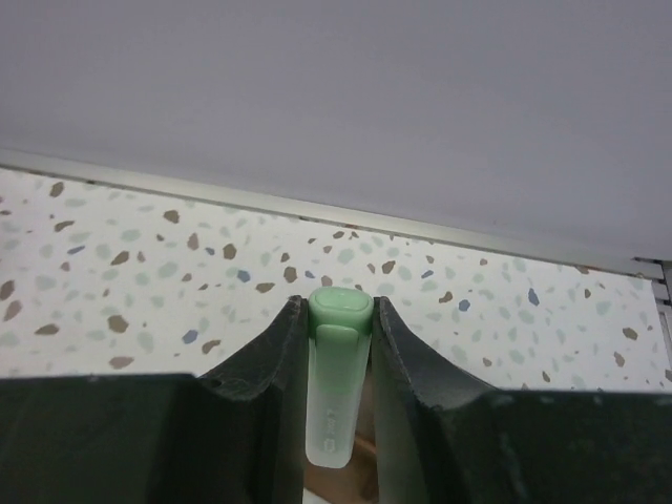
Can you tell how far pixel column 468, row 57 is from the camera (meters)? 0.307 meters
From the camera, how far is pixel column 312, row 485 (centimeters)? 33.1 centimeters
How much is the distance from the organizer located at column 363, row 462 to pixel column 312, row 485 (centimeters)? 4.5 centimeters
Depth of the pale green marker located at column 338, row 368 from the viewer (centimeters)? 14.5 centimeters
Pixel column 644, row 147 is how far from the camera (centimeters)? 37.2 centimeters
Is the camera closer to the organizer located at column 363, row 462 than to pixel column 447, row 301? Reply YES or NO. YES
